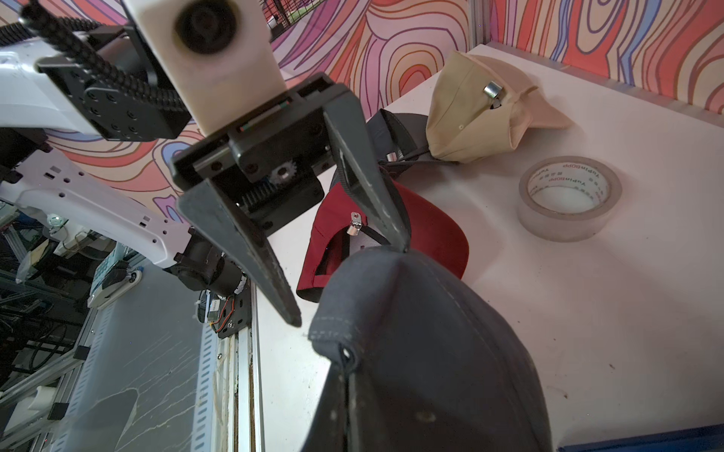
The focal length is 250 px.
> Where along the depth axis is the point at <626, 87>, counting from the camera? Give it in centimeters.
41.8
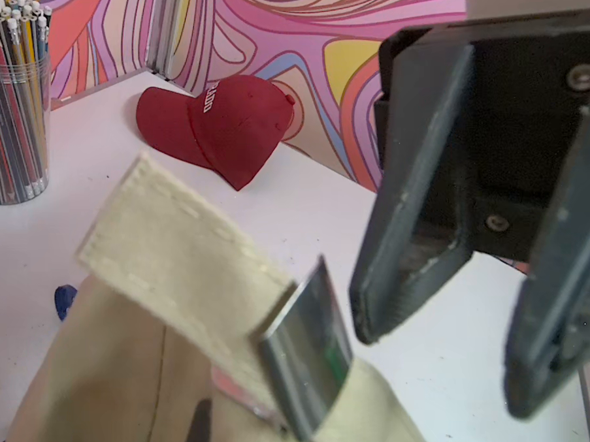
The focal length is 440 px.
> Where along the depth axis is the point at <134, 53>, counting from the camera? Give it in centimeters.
72.7
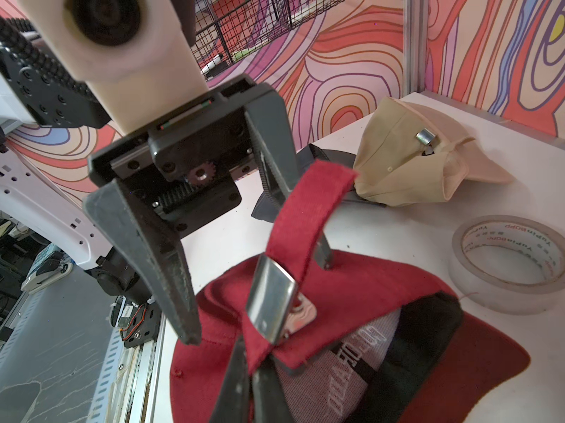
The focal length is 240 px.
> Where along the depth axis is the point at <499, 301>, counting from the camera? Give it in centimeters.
29.5
